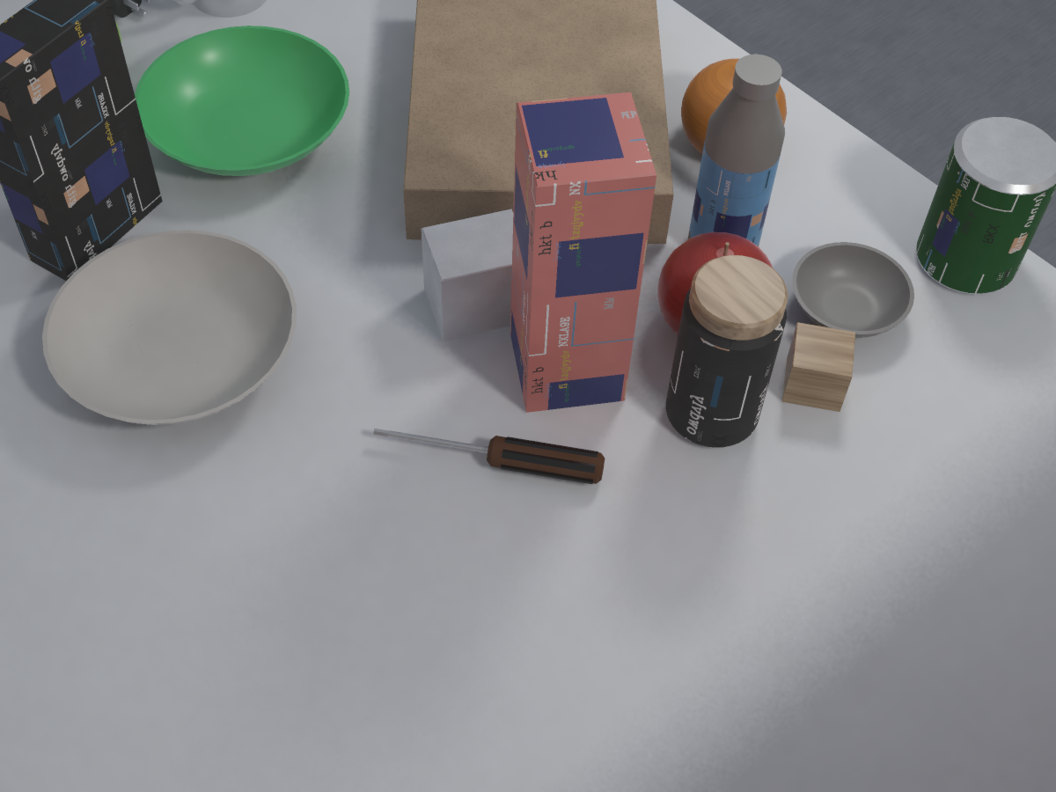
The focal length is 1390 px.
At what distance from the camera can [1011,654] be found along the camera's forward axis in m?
0.835

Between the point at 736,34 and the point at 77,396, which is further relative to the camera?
the point at 736,34

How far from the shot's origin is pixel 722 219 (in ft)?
3.179

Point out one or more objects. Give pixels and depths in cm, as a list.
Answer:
- box [469, 273]: 91.8 cm
- bowl [242, 99]: 110.0 cm

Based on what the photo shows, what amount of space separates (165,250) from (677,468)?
0.390 metres

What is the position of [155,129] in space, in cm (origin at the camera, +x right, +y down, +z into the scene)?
(-28.2, -20.1, 104.8)

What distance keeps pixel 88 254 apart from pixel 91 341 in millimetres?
80

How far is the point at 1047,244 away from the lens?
1.981m

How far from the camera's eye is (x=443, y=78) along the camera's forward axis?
3.442 feet

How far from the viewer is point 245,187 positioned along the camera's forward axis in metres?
1.048

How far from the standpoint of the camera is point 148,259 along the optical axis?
974mm

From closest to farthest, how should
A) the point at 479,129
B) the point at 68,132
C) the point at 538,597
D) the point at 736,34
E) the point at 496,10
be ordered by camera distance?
the point at 538,597
the point at 68,132
the point at 479,129
the point at 496,10
the point at 736,34

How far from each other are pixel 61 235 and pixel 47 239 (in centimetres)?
1.0

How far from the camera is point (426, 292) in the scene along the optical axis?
0.987 meters

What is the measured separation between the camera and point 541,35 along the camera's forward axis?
1.082m

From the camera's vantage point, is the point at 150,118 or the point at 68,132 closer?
the point at 68,132

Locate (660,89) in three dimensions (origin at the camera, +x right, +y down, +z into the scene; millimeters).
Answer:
(100, -232, 1049)

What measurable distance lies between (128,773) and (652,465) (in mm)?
372
